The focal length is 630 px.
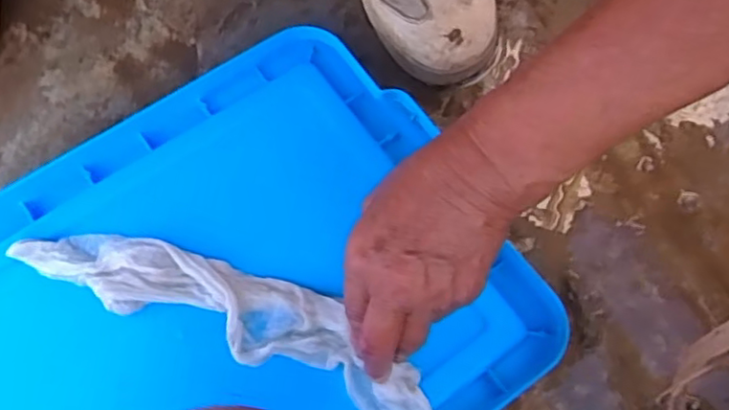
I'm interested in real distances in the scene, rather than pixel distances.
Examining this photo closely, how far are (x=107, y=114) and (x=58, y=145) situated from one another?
0.135ft

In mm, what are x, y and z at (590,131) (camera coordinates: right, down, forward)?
(102, -33, 286)

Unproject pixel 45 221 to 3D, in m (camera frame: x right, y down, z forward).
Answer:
(-0.216, 0.011, 0.423)

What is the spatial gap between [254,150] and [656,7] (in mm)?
282

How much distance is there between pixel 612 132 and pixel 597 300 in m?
0.167

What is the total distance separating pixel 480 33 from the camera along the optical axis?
1.519ft

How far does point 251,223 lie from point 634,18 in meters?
0.273

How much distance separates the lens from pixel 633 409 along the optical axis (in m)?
0.404

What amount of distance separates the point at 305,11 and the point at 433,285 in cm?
28.2

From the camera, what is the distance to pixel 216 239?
430 mm

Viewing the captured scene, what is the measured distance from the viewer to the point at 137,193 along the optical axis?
434 mm

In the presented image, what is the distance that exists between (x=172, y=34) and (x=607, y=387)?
1.329 feet

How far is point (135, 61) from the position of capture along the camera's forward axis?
48.7 cm

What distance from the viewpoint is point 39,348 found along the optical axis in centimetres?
39.9

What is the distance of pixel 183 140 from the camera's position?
0.447m

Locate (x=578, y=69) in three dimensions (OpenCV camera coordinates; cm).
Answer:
(9.3, -5.9, 27.8)

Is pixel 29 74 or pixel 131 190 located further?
pixel 29 74

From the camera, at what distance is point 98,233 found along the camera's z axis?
418mm

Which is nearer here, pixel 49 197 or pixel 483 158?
pixel 483 158

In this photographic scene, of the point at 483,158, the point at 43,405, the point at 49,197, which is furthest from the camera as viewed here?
the point at 49,197

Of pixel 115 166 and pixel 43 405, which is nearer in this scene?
pixel 43 405

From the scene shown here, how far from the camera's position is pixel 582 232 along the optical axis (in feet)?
1.445

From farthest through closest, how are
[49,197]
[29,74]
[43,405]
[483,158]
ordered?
[29,74], [49,197], [43,405], [483,158]
